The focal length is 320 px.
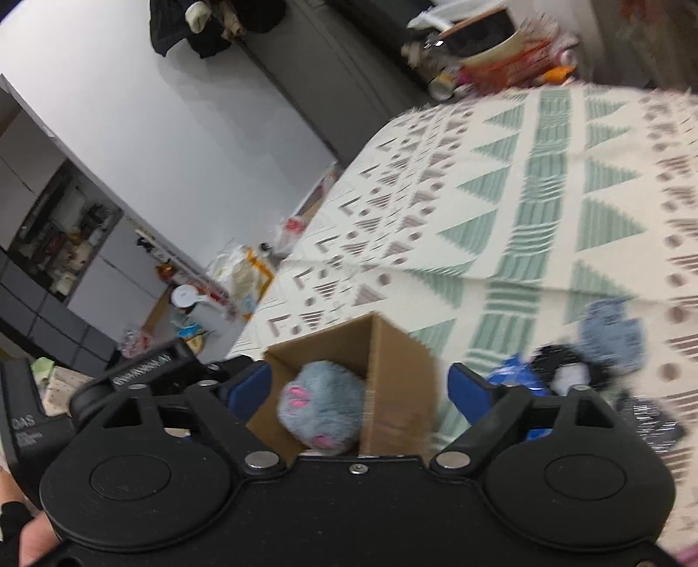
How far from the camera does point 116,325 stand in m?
1.980

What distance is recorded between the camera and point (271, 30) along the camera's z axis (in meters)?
1.055

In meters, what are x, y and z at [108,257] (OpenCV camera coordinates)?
(-1.834, -0.217, 1.876)

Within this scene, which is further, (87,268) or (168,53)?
(87,268)

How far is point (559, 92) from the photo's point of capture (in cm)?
39.8

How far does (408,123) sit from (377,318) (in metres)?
0.516

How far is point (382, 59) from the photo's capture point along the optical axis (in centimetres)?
65.1

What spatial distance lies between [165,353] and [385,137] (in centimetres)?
60.6

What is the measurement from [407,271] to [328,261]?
151 mm

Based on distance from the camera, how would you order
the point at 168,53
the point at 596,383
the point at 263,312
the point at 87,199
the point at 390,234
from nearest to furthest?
the point at 596,383
the point at 390,234
the point at 263,312
the point at 168,53
the point at 87,199

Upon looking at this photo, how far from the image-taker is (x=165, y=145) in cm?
109.2

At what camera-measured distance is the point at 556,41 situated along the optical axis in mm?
445

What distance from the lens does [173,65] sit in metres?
1.002

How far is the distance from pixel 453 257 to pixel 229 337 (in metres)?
1.309

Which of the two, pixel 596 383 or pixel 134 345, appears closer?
pixel 596 383

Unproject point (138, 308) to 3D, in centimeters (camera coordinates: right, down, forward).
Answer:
(-170.0, 16.3, 210.1)

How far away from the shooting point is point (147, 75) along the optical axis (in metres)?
0.935

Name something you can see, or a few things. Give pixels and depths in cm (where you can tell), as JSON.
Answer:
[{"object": "cream patterned blanket", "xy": [545, 183], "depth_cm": 32.9}, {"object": "blue packet", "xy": [517, 377]}]
